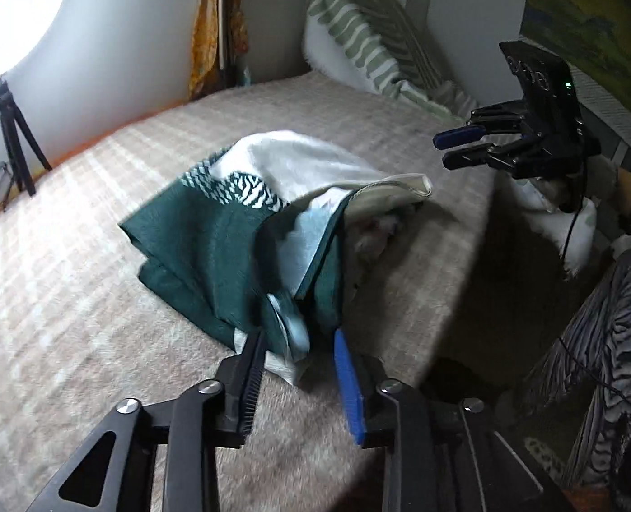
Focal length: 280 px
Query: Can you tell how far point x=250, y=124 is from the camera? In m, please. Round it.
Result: 0.38 m
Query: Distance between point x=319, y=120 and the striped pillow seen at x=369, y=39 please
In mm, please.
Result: 388 mm
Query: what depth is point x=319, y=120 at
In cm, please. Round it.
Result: 43 cm
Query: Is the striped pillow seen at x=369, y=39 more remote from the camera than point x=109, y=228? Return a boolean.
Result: true
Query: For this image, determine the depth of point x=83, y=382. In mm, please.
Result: 115 mm
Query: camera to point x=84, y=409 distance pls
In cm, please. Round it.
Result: 10 cm
